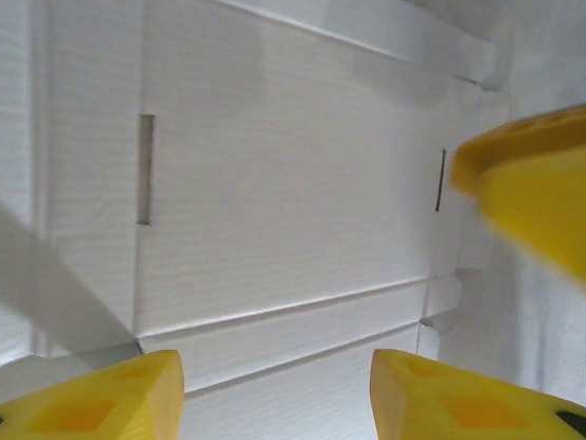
<question>How far away from the viewer does the spot at pixel x=330, y=28 sit in inches? Return JSON.</question>
<answer>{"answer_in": 7.7}</answer>
<question>How far is the spot at pixel x=277, y=186 from me, looking through this camera in inches? Return JSON.</question>
<answer>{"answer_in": 7.5}</answer>
<question>please estimate depth for the spot at pixel x=158, y=33
Report lengths in inches. Return JSON.</question>
<answer>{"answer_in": 5.7}</answer>
<question>Checking: how far is the spot at pixel x=117, y=179 from my camera right now in inches? Return JSON.</question>
<answer>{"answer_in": 5.7}</answer>
<question>Give me the depth of the spot at pixel x=572, y=399. Report lengths in inches. Return JSON.</question>
<answer>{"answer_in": 22.1}</answer>
<question>Which of these two is further from the camera: the spot at pixel x=554, y=98, the spot at pixel x=131, y=308? Return JSON.</question>
<answer>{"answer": "spot at pixel x=554, y=98"}</answer>
